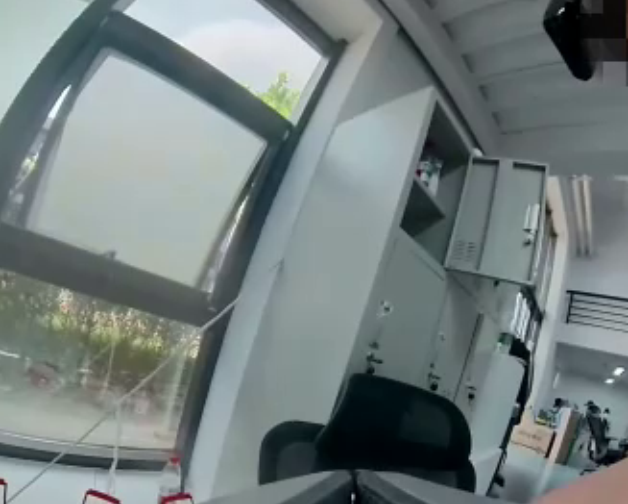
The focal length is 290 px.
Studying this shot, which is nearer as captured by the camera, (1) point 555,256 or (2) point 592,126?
(2) point 592,126

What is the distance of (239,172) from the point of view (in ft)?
4.394

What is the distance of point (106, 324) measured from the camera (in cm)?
95.4

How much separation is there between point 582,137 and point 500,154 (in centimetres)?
60.8

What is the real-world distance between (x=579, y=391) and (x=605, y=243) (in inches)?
125.50

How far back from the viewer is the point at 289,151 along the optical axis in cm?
132.9

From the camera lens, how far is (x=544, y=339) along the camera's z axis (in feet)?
14.539

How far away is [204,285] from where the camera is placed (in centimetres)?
127.1

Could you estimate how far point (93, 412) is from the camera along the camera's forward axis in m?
0.895

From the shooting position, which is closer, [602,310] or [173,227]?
[173,227]

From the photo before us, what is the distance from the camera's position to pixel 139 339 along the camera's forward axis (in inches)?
40.08

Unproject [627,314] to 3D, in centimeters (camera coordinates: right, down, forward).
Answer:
(590.0, 78.0, 363.5)

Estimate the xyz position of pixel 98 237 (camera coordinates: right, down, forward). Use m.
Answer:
(-0.811, -0.091, 1.025)

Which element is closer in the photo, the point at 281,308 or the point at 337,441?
the point at 337,441

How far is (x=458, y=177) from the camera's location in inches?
37.44

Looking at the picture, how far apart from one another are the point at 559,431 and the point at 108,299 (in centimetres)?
577.0

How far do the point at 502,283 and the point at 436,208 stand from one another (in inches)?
22.28

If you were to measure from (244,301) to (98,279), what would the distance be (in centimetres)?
51.5

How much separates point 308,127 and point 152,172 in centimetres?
67.4

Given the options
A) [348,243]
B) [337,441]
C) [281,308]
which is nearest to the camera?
[337,441]

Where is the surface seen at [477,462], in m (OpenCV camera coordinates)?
(0.726, 0.915, 0.942)

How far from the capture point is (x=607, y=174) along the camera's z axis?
145.6 cm

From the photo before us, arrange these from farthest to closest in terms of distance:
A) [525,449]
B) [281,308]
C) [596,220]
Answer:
[596,220]
[525,449]
[281,308]
